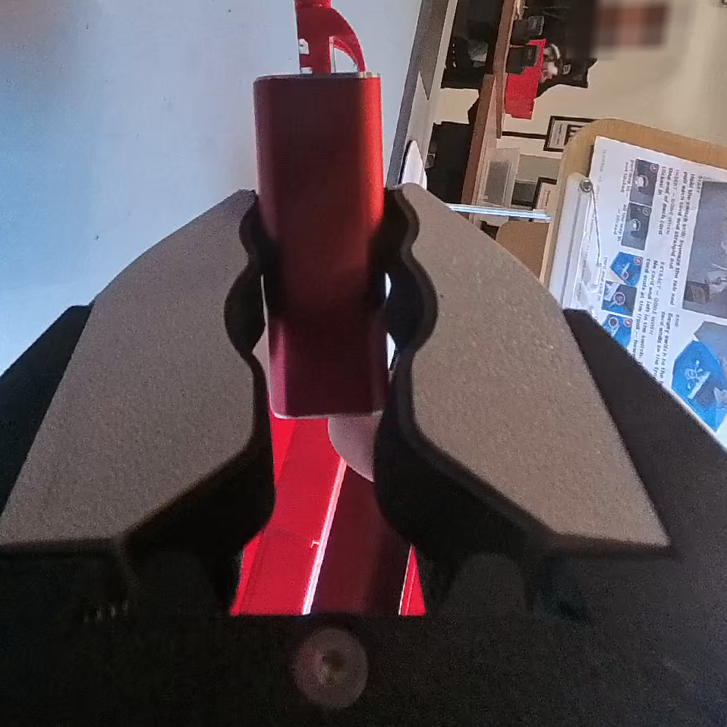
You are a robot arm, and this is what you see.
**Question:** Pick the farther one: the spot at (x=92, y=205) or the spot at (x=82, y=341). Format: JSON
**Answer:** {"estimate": "spot at (x=92, y=205)"}

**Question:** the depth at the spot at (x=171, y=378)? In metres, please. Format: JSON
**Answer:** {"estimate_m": 0.082}

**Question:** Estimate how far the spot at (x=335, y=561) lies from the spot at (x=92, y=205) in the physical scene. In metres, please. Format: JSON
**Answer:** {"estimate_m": 0.271}

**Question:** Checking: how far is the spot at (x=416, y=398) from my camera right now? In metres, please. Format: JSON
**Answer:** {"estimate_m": 0.081}

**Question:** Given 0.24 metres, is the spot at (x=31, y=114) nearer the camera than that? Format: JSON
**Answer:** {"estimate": true}

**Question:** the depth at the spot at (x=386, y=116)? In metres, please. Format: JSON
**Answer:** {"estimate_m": 0.446}

